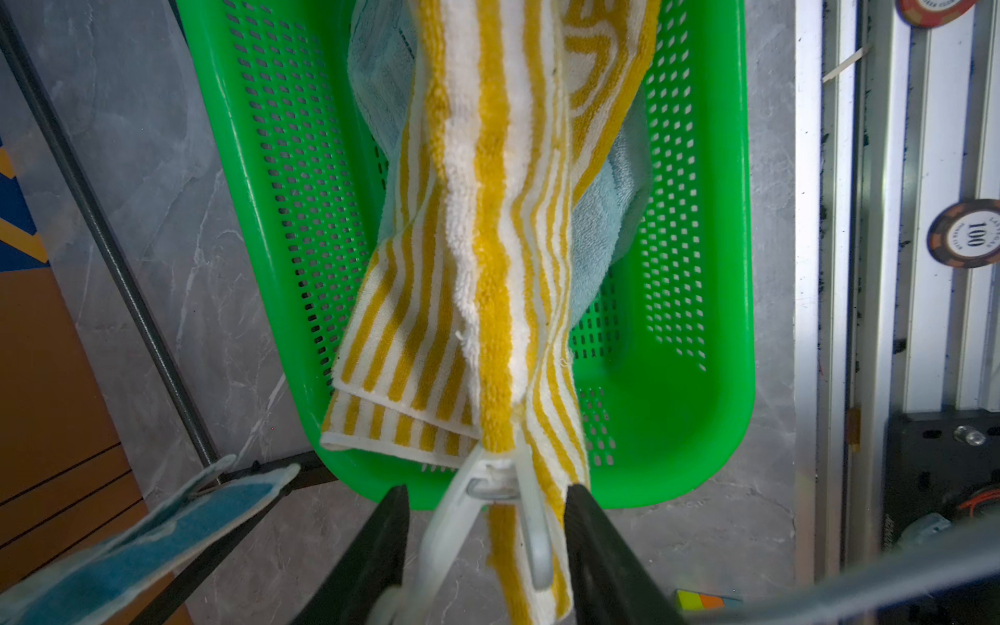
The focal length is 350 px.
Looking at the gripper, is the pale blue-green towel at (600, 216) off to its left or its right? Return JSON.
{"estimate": "right"}

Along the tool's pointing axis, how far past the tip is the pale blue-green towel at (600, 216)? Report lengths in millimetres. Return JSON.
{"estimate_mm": 146}

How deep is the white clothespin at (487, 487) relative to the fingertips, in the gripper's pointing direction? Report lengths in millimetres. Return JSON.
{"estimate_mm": 5}

